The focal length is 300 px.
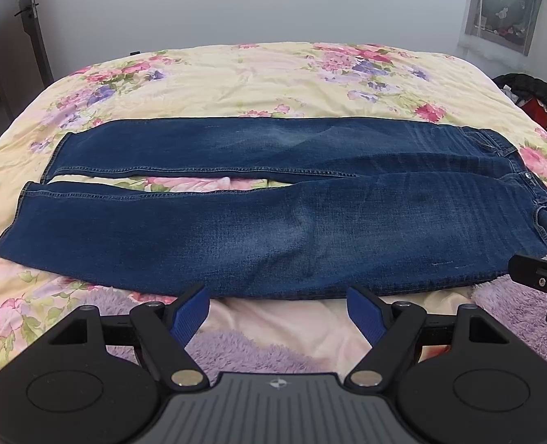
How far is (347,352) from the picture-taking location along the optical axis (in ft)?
0.985

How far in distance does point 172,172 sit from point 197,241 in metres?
0.165

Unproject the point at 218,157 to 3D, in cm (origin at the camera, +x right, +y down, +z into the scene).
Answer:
(-9.5, -11.2, 51.4)

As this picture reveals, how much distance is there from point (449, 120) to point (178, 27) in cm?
192.5

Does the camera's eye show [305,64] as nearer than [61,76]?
Yes

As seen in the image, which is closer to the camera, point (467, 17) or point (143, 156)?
point (143, 156)

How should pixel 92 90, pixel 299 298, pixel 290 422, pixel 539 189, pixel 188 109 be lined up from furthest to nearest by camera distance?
pixel 92 90 > pixel 188 109 > pixel 539 189 > pixel 299 298 > pixel 290 422

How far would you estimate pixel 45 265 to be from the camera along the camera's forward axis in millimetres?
338

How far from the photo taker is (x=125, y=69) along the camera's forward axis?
2.823 ft

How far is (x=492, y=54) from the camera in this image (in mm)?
1830

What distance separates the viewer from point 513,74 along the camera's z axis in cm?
176.8

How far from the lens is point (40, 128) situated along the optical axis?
598mm

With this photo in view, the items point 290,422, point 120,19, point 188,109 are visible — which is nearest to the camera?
point 290,422

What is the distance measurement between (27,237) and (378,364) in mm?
510

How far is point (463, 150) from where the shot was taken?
0.513 meters

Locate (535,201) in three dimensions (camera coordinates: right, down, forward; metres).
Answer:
(0.479, -0.034, 0.402)

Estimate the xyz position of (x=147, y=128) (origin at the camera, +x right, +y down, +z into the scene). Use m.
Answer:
(-0.264, -0.194, 0.576)

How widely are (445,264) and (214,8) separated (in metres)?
2.089

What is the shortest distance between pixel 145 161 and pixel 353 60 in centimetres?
71.7

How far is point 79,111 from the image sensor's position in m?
0.670

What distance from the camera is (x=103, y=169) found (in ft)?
1.602

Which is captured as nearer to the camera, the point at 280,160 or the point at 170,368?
the point at 170,368

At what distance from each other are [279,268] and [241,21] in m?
2.005
